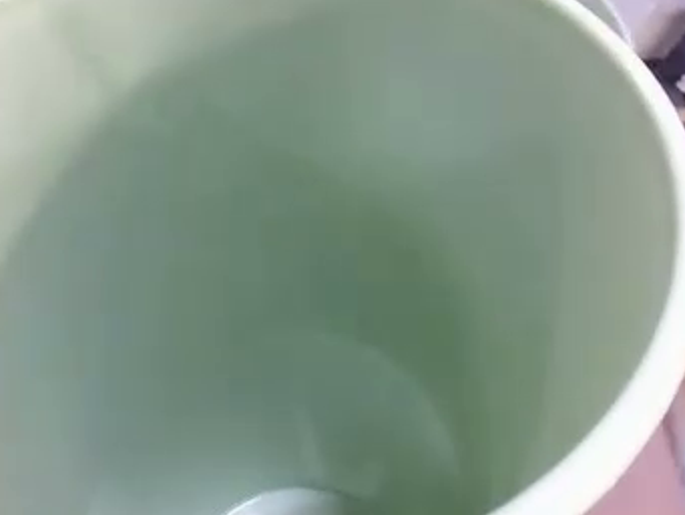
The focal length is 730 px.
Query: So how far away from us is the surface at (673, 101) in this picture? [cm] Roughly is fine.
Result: About 247 cm
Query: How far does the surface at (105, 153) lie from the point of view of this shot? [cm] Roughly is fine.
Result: About 13 cm
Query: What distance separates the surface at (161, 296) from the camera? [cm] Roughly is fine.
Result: About 15 cm
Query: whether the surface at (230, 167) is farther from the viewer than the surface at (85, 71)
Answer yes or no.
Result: Yes
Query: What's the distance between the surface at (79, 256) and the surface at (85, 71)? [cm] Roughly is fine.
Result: About 4 cm
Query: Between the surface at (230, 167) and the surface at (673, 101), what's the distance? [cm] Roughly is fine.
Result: About 270 cm
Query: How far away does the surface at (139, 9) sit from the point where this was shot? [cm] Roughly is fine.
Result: About 12 cm
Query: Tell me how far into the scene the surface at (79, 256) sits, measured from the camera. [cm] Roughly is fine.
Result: About 13 cm
